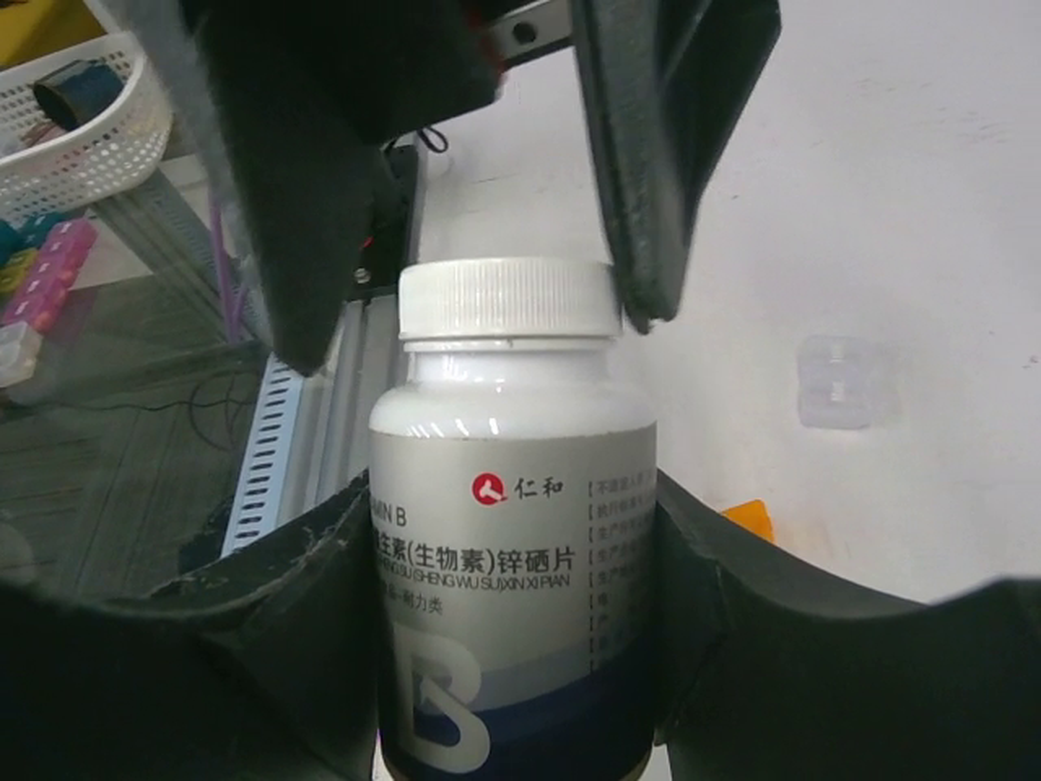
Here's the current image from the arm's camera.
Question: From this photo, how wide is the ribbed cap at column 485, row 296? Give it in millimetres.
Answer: Somewhere near 11 millimetres.

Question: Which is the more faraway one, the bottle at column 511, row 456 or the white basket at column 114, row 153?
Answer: The white basket, it's more distant.

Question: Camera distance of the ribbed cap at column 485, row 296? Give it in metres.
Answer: About 0.094 metres from the camera.

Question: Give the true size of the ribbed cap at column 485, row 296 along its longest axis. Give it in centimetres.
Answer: 3.5 centimetres.

